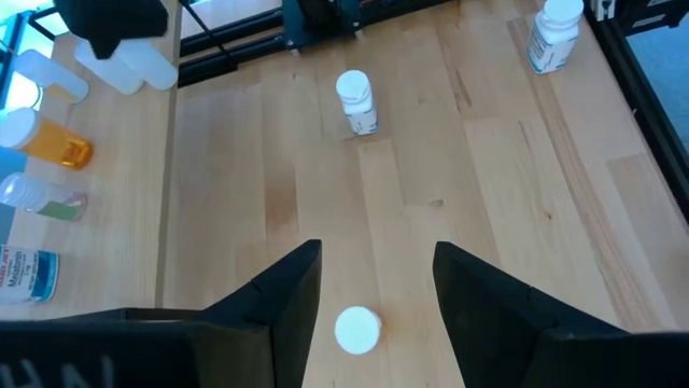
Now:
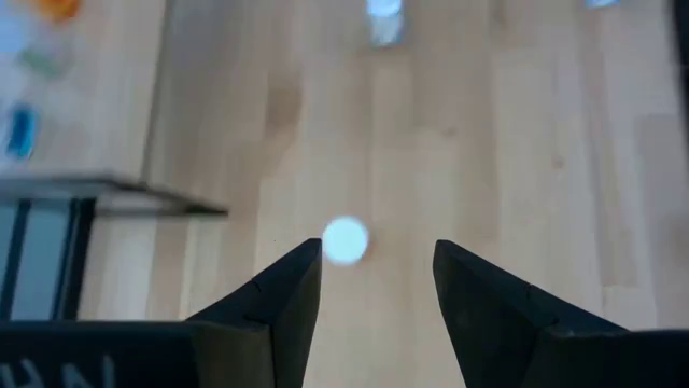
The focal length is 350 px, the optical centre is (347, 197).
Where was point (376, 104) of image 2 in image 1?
[365, 188]
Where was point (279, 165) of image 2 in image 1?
hidden
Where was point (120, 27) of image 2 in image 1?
[127, 165]
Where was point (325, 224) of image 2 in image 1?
[336, 315]
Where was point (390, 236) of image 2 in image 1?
[401, 314]
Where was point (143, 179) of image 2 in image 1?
[157, 305]
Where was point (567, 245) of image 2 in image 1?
[577, 295]
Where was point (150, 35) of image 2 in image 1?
[154, 168]
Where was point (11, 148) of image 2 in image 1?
[33, 297]
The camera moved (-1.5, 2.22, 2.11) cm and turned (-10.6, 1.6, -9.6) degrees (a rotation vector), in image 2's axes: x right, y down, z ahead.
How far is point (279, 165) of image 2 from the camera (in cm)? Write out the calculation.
Match in image 1: hidden, so can't triangulate
Depth ≈ 43.8 cm
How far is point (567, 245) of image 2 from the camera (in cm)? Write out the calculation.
Match in image 1: (577, 295)
Lens distortion: small
With the camera's turn undone = (577, 295) rotated by (10.6, -1.6, 9.6) degrees = (541, 261)
Shift in x = 541 - 567 = -26 px
Pixels from centre = 541 - 347 = 194 px
Depth = (focal length * move right - pixels from centre * move ahead) / shift = (350 * (-1.5) - 194 * 2.11) / (-26) = (-525 - 409.34) / (-26) = -934.34 / (-26) = 35.9 cm
